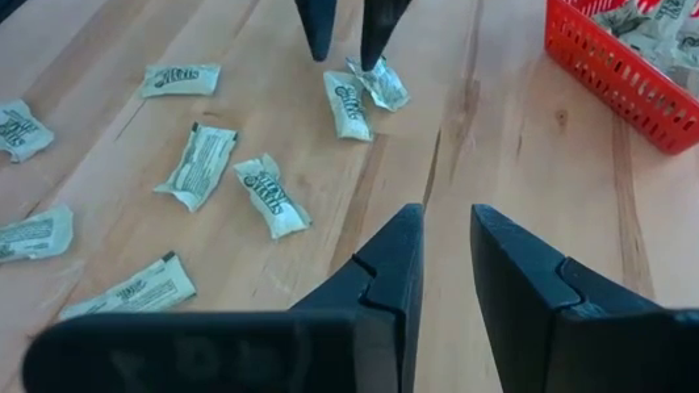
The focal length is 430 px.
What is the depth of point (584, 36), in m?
0.287
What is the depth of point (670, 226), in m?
0.261
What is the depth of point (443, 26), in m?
0.352
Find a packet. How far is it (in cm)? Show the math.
Position in the image: (284, 214)
Edge pixels: (252, 159), (293, 232)
Apparent span = √((293 − 252)² + (232 − 159)²) = 84 px
Actual span ≈ 5.2 cm
Depth = focal length × actual span / apparent span = 430 × 5.2 / 84 = 26.6 cm
